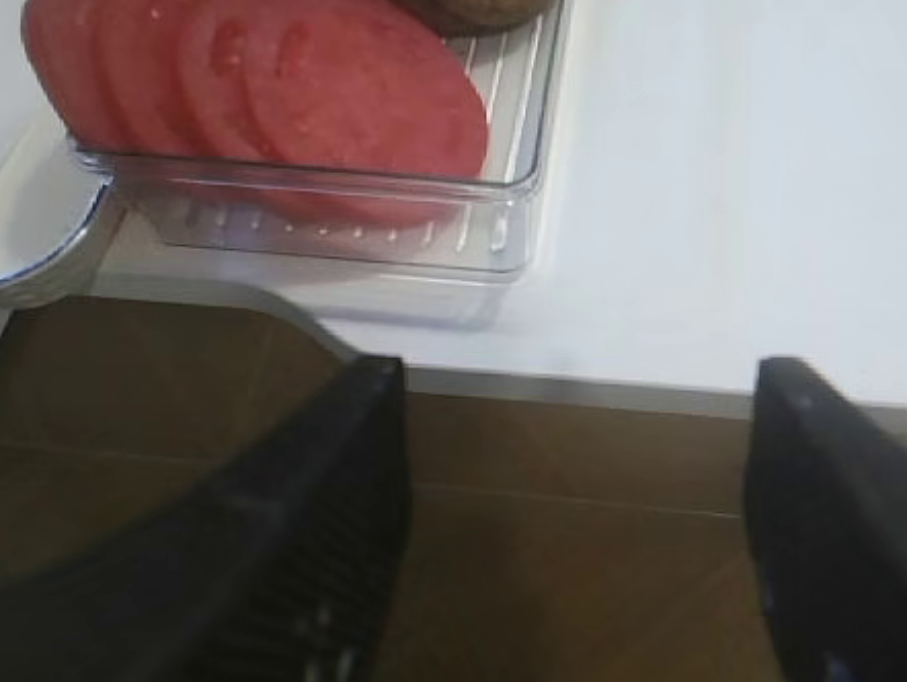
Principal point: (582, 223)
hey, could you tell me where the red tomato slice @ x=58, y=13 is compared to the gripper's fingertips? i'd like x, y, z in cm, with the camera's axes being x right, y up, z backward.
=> (-14.3, 8.3, -15.4)
